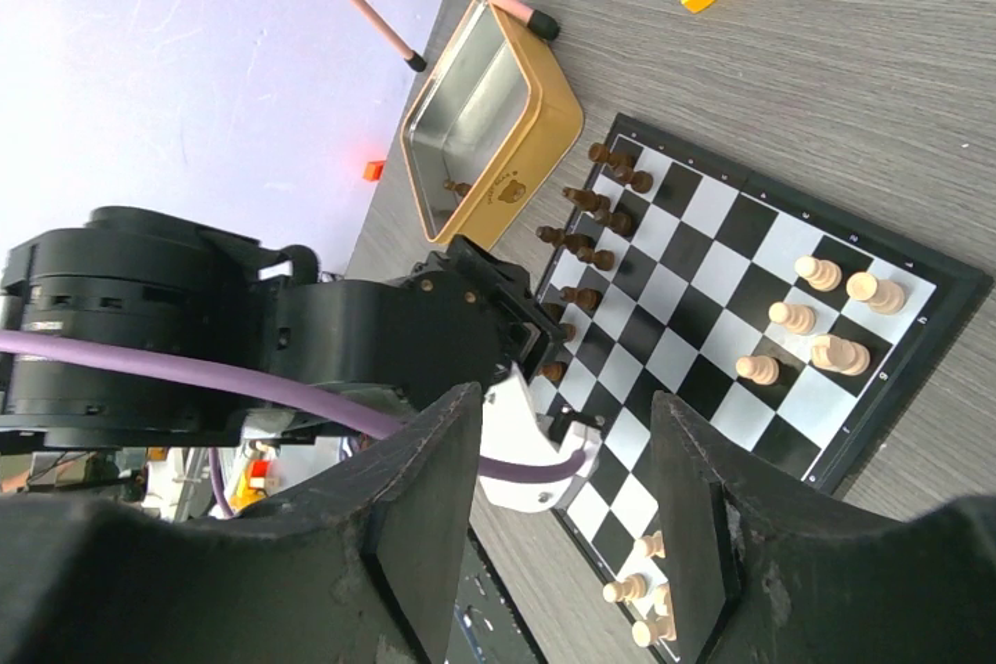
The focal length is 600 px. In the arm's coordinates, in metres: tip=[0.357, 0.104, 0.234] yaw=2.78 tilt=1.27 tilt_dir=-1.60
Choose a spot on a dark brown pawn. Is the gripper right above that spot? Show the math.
Dark brown pawn: at (634, 179)
Spot straight below the gripper: (885, 441)
Gap right in the image ≈ -0.132 m
Gap up in the image ≈ 0.183 m
Image right, in the arm's axes = (cos(yaw), sin(yaw)) = (cos(2.78), sin(2.78)) = (-0.935, 0.354)
Image up, in the arm's axes = (-sin(yaw), cos(yaw)) = (-0.354, -0.935)
Move = gap right × image right + gap up × image up = -0.132 × (-0.935, 0.354) + 0.183 × (-0.354, -0.935) = (0.059, -0.218) m
New position = tip + move = (0.357, 0.104) + (0.059, -0.218) = (0.416, -0.114) m
Distance to move = √(0.059² + (-0.218)²) = 0.226 m
Lined up (within 0.02 m)? 0.226 ≥ 0.02, so no
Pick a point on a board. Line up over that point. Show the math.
Board: at (699, 277)
Spot straight below the gripper: (885, 441)
Gap right in the image ≈ -0.096 m
Gap up in the image ≈ 0.107 m
Image right, in the arm's axes = (cos(yaw), sin(yaw)) = (cos(2.78), sin(2.78)) = (-0.935, 0.354)
Image up, in the arm's axes = (-sin(yaw), cos(yaw)) = (-0.354, -0.935)
Move = gap right × image right + gap up × image up = -0.096 × (-0.935, 0.354) + 0.107 × (-0.354, -0.935) = (0.052, -0.134) m
New position = tip + move = (0.357, 0.104) + (0.052, -0.134) = (0.409, -0.030) m
Distance to move = √(0.052² + (-0.134)²) = 0.144 m
Lined up already (within 0.02 m)? 0.144 ≥ 0.02, so no
